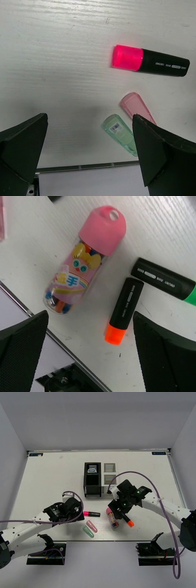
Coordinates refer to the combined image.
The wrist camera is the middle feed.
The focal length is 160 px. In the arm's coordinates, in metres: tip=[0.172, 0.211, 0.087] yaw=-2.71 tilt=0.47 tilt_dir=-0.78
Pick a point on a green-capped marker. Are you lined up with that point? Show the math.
Green-capped marker: at (174, 283)
Spot straight below the gripper: (102, 284)
Offset right in the picture ≈ 0.086 m
Offset up in the picture ≈ 0.013 m
Picture right, in the arm's axes = (cos(yaw), sin(yaw)) = (cos(-2.71), sin(-2.71)) = (-0.908, -0.418)
Picture up, in the arm's axes = (-sin(yaw), cos(yaw)) = (0.418, -0.908)
Move = offset right × picture right + offset up × picture up = 0.086 × (-0.908, -0.418) + 0.013 × (0.418, -0.908) = (-0.073, -0.048) m
Target = tip + move = (0.172, 0.211) + (-0.073, -0.048) = (0.099, 0.163) m
Distance to move = √((-0.073)² + (-0.048)²) = 0.087 m
Lined up (within 0.02 m)? 0.087 ≥ 0.02, so no
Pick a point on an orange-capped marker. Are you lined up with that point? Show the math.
Orange-capped marker: at (125, 310)
Spot straight below the gripper: (102, 284)
Offset right in the picture ≈ 0.033 m
Offset up in the picture ≈ -0.031 m
Picture right, in the arm's axes = (cos(yaw), sin(yaw)) = (cos(-2.71), sin(-2.71)) = (-0.908, -0.418)
Picture up, in the arm's axes = (-sin(yaw), cos(yaw)) = (0.418, -0.908)
Move = offset right × picture right + offset up × picture up = 0.033 × (-0.908, -0.418) + (-0.031) × (0.418, -0.908) = (-0.043, 0.014) m
Target = tip + move = (0.172, 0.211) + (-0.043, 0.014) = (0.129, 0.225) m
Distance to move = √((-0.043)² + 0.014²) = 0.045 m
Lined up (within 0.02 m)? 0.045 ≥ 0.02, so no
